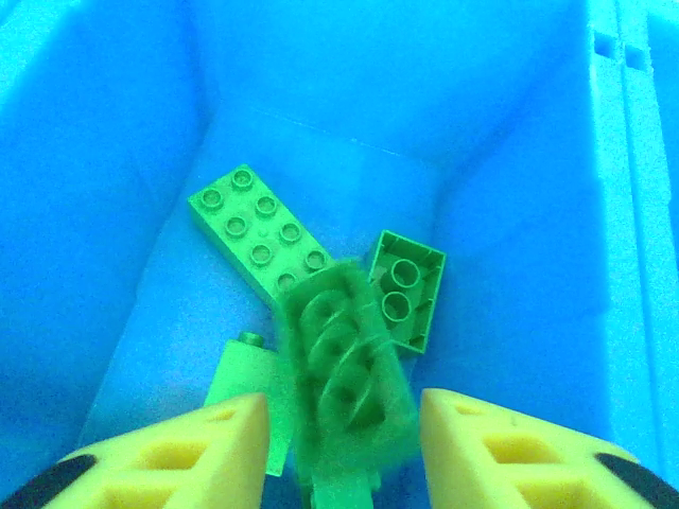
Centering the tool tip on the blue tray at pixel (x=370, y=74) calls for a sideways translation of 13 millimetres right.
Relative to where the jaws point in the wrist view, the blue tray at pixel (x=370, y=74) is 67 millimetres up.
